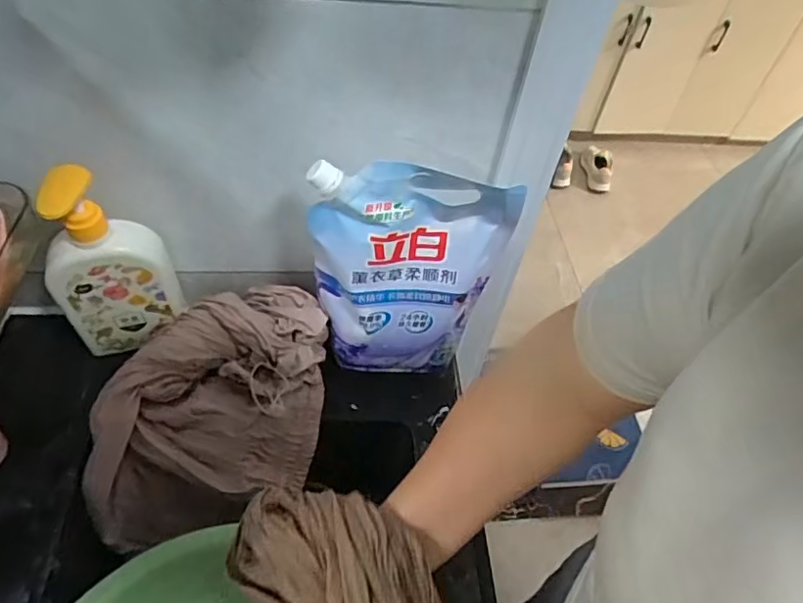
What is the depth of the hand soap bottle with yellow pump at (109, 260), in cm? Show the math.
Endpoints: (43, 178), (152, 332)
Real size ≈ 17.7 cm
Apparent size = √((152 − 43)² + (332 − 178)²) = 189 px
Focal length ≈ 570 px
Depth = focal length × real size ÷ apparent size = 570 × 17.7 ÷ 189 = 53.4 cm
